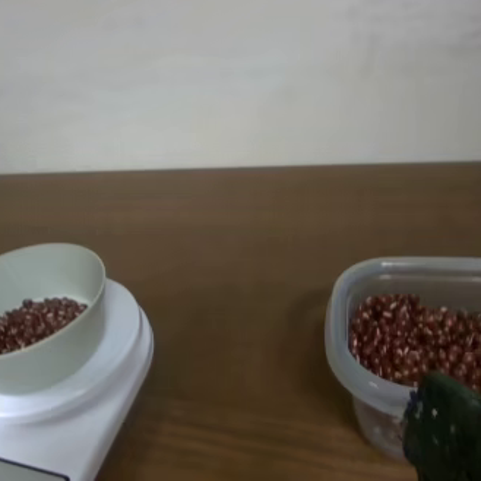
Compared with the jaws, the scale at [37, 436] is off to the left.
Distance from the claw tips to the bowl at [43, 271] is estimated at 30.1 centimetres.
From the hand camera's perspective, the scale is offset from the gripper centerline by 17.4 centimetres down.
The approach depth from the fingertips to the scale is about 13.8 centimetres.
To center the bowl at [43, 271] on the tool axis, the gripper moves 11.5 centimetres left and 12.2 centimetres down.
